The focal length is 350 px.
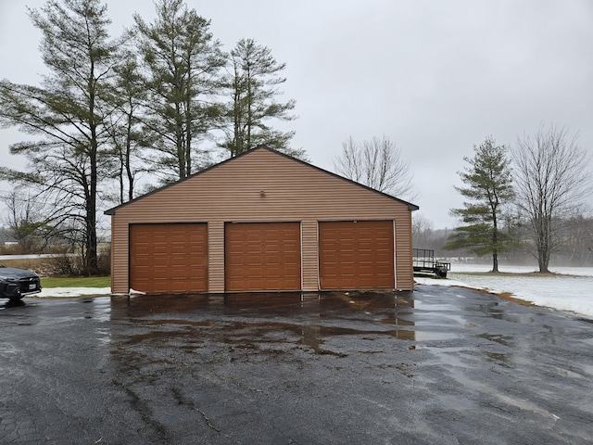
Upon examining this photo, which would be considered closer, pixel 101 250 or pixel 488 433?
pixel 488 433

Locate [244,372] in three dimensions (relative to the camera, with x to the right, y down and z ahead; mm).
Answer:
(-640, 1830, 4293)

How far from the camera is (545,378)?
13.3 feet

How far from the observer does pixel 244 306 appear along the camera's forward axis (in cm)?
945

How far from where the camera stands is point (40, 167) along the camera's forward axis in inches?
768

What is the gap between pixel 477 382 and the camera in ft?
12.9

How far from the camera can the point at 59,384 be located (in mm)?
3906

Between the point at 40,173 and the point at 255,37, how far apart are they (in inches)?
602

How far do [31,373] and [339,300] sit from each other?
7472mm

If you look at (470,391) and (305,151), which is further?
(305,151)

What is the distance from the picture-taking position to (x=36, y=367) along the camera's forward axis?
14.8ft

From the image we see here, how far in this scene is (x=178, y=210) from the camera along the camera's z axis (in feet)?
40.0

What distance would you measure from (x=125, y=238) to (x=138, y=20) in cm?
1547

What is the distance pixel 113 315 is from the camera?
26.9ft

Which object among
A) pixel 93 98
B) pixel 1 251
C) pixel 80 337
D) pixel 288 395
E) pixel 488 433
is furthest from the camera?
pixel 1 251

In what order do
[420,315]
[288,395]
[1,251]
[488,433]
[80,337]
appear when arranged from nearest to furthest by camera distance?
[488,433] < [288,395] < [80,337] < [420,315] < [1,251]

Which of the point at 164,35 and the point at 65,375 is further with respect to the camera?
the point at 164,35

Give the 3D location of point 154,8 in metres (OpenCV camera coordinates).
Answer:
(-8.55, -12.83, 21.09)

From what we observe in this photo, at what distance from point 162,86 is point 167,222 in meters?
12.1

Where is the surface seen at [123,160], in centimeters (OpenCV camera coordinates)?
(-1060, -378, 2153)

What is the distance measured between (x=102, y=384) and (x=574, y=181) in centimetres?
3012

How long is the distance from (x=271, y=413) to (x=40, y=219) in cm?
2154

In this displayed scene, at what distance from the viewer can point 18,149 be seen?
62.7ft
